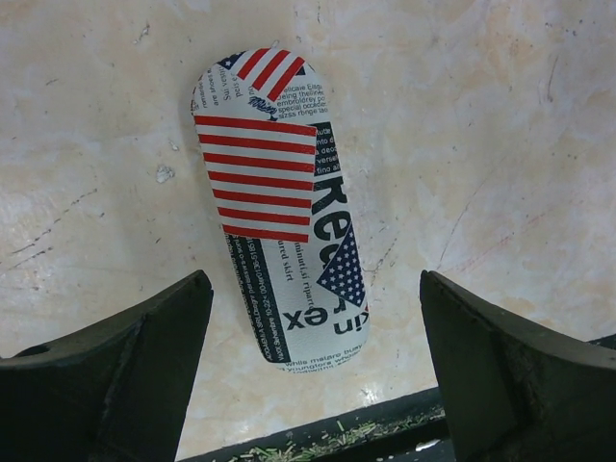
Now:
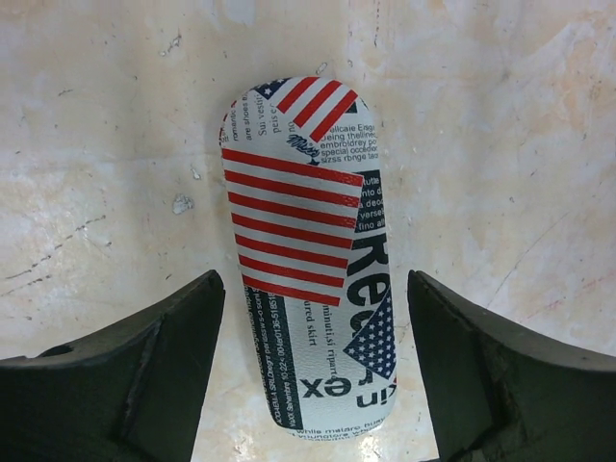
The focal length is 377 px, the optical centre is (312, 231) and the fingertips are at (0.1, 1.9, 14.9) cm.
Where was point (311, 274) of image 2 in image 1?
[280, 216]
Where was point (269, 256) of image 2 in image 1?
[244, 204]
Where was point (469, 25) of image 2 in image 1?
out of view
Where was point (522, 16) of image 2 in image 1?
out of view
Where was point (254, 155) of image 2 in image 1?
[222, 117]
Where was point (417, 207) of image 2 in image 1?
[372, 161]
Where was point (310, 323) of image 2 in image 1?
[285, 260]
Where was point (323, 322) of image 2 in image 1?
[297, 258]
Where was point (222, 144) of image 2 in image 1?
[194, 113]
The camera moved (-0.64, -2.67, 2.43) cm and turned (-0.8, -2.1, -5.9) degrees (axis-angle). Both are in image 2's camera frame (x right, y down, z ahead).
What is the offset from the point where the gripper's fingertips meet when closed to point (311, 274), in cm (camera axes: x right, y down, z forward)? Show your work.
Match in image 1: (280, 216)
Lens distortion: small
Corrected for the turn = (280, 216) rotated by (0.8, 2.1, 5.9) degrees = (296, 208)
Shift in y = 208 - 274 = -66 px
Pixels from centre = 208 - 231 = -23 px
Depth = (focal length × move down - pixels from centre × move ahead) / shift = (377 × (-2.67) - (-23) × 2.43) / (-66) = (-1006.59 - (-55.89)) / (-66) = -950.7 / (-66) = 14.4 cm
Right of the camera = (x - centre x) × depth / focal length = (311 - 312) × 14.4 / 377 = 0.0 cm
Down from the camera = (y - centre y) × depth / focal length = (274 - 231) × 14.4 / 377 = 1.6 cm
Offset = (right, down, depth) - fingertips = (0.0, 1.6, 14.4) - (0.1, 1.9, 14.9) = (-0.1, -0.3, -0.5) cm
Between the fingers? yes
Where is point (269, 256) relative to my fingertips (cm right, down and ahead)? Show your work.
Match in image 1: (244, 204)
Lens distortion: small
Corrected for the turn = (244, 204) rotated by (0.8, 2.1, 5.9) degrees = (261, 193)
Shift in y = 193 - 256 = -63 px
Pixels from centre = 193 - 231 = -38 px
Depth = (focal length × move down - pixels from centre × move ahead) / shift = (377 × (-2.67) - (-38) × 2.43) / (-63) = (-1006.59 - (-92.34)) / (-63) = -914.25 / (-63) = 14.5 cm
Right of the camera = (x - centre x) × depth / focal length = (269 - 312) × 14.5 / 377 = -1.7 cm
Down from the camera = (y - centre y) × depth / focal length = (256 - 231) × 14.5 / 377 = 1.0 cm
Offset = (right, down, depth) - fingertips = (-1.7, 1.0, 14.5) - (0.1, 1.9, 14.9) = (-1.8, -0.9, -0.4) cm
Between the fingers? maybe
